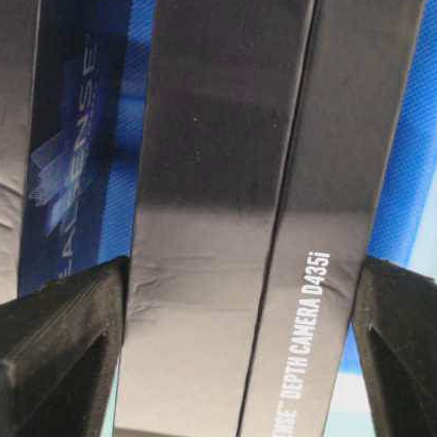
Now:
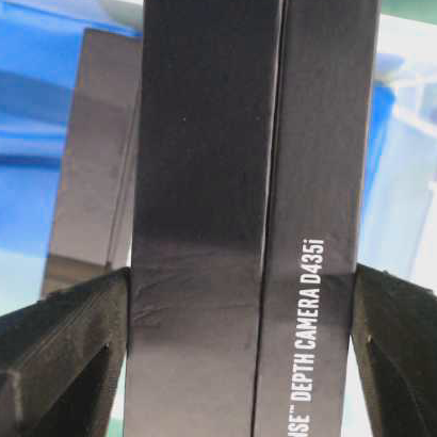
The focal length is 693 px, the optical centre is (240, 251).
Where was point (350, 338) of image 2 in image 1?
moved
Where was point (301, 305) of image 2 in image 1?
moved
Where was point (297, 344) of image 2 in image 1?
moved
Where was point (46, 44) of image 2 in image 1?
out of view
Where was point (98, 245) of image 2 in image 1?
out of view
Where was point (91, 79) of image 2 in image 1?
out of view
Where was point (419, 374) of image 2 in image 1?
on the gripper
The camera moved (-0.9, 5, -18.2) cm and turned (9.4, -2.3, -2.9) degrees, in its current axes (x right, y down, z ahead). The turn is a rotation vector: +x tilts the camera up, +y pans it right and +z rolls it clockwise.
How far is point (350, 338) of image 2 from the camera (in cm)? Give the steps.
Match in image 1: it moved, so can't triangulate
Depth ≈ 14.5 cm
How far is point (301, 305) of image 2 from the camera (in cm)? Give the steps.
Match in image 1: it moved, so can't triangulate
Depth ≈ 14.2 cm
